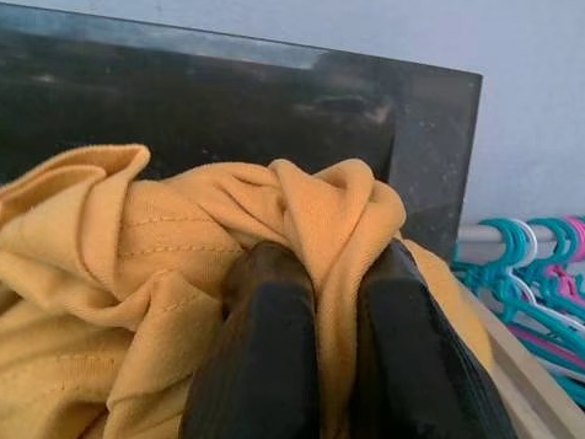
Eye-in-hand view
### Is it the case that the spot at pixel (261, 293) lies farther from the camera than the spot at pixel (278, 215)?
no

### What distance is the spot at pixel (55, 197) from the camera at?
9.5 cm, roughly.

### Estimate how far from the lens the spot at pixel (273, 250) is.
It's roughly 8.6 cm from the lens.

### Along the viewing direction, how far away is the spot at pixel (157, 370)?
About 7.7 cm.

### How far does the spot at pixel (94, 196) sit from the spot at pixel (393, 236)?
They're about 5.6 cm apart.

